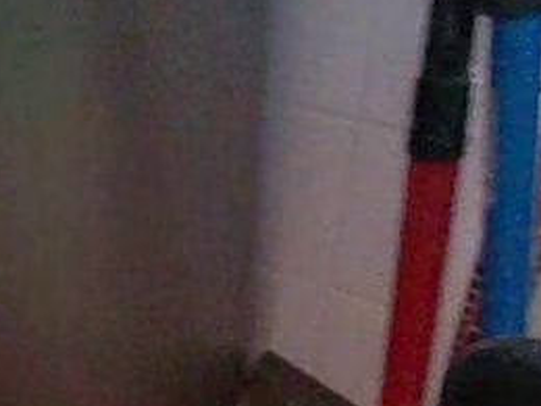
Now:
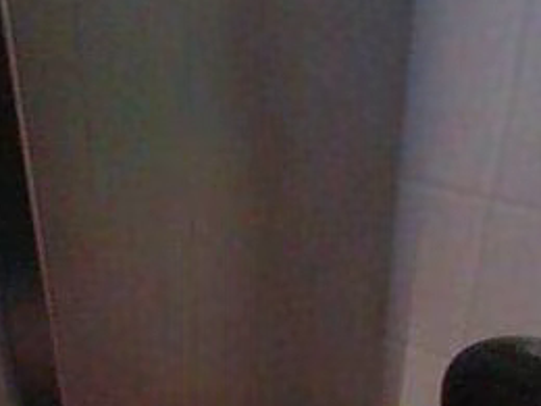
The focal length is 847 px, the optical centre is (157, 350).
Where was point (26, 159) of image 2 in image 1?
out of view
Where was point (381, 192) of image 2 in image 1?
[246, 113]
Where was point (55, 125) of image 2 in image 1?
out of view
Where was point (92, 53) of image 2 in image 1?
out of view
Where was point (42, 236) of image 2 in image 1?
out of view
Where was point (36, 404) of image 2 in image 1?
out of view
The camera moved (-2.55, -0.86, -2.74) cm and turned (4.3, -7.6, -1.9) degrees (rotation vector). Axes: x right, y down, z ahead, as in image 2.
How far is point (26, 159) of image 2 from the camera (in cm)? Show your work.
Same point in image 1: out of view, so can't triangulate
Depth ≈ 51.5 cm
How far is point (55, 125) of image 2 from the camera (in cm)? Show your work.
Same point in image 1: out of view, so can't triangulate
Depth ≈ 52.8 cm
